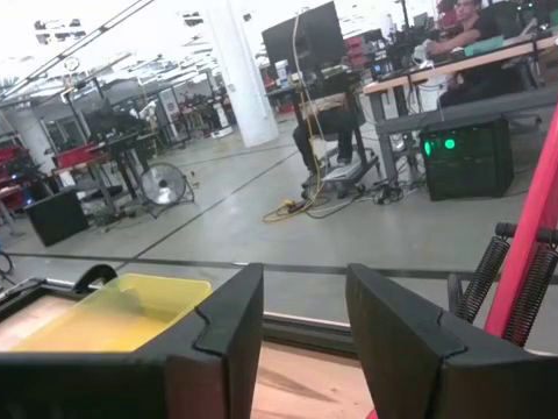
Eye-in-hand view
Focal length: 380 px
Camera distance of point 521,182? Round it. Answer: 8 ft
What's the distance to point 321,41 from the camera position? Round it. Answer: 10 ft
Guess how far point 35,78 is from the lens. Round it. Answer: 16 ft
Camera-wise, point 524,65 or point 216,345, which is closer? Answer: point 216,345
